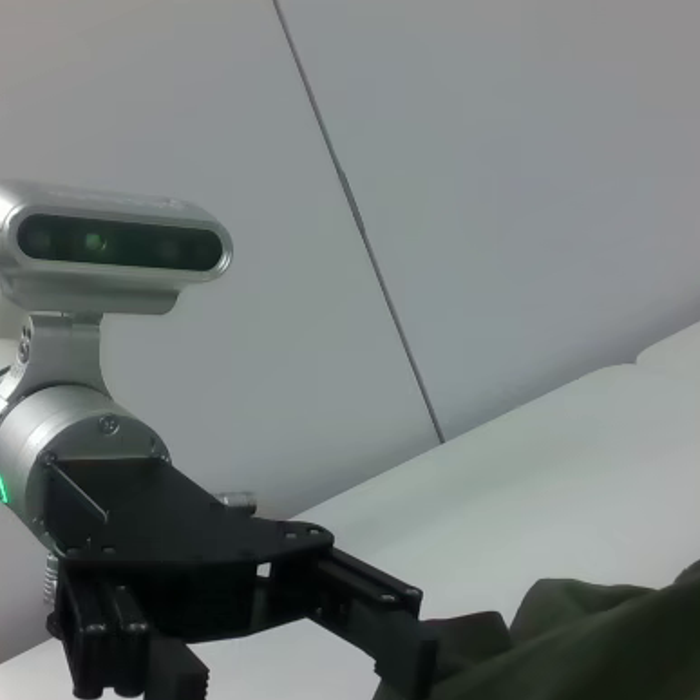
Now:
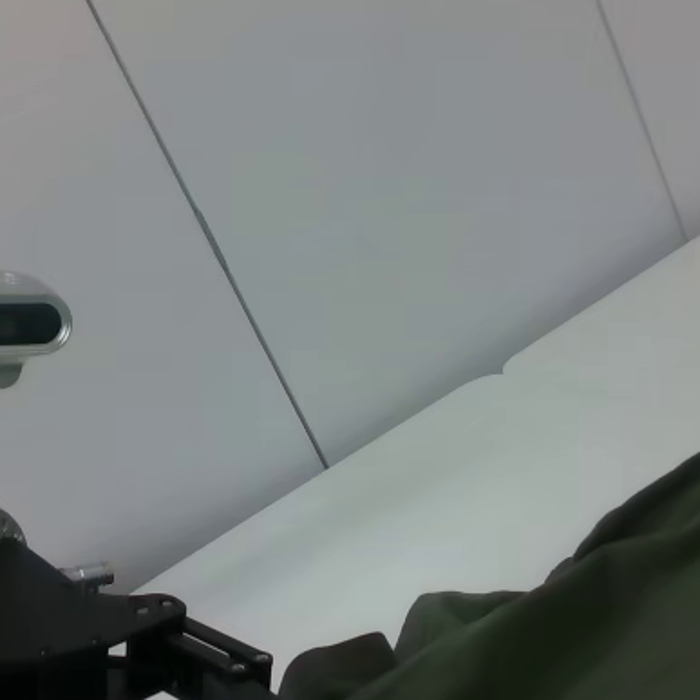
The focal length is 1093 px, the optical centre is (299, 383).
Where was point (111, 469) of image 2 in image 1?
[229, 420]
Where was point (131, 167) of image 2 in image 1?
[279, 121]
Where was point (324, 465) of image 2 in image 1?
[440, 439]
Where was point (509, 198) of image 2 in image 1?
[660, 183]
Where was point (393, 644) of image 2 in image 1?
[509, 627]
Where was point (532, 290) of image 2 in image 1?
[674, 281]
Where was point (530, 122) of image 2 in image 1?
[692, 106]
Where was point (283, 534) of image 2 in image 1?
[395, 503]
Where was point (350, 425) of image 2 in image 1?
[470, 401]
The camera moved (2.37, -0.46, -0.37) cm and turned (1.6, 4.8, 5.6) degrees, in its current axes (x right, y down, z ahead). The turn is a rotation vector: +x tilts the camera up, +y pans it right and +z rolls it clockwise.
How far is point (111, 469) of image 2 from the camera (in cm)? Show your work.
In image 1: (229, 420)
Lens distortion: small
Corrected for the turn = (229, 420) rotated by (-1.6, -4.8, -5.6) degrees = (142, 462)
Disparity in x = 142 − 111 = 31 px
Pixels from centre = 142 − 299 = -157 px
Depth = (focal length × move right − pixels from centre × move ahead) / disparity = (1093 × 2.37 − (-157) × (-0.37)) / 31 = (2590.41 − 58.09) / 31 = 2532.32 / 31 = 81.7 cm
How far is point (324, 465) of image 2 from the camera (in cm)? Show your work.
In image 1: (440, 439)
Lens distortion: small
Corrected for the turn = (440, 439) rotated by (-1.6, -4.8, -5.6) degrees = (354, 460)
Disparity in x = 354 − 324 = 30 px
Pixels from centre = 354 − 299 = 55 px
Depth = (focal length × move right − pixels from centre × move ahead) / disparity = (1093 × 2.37 − 55 × (-0.37)) / 30 = (2590.41 − (-20.35)) / 30 = 2610.76 / 30 = 87.0 cm
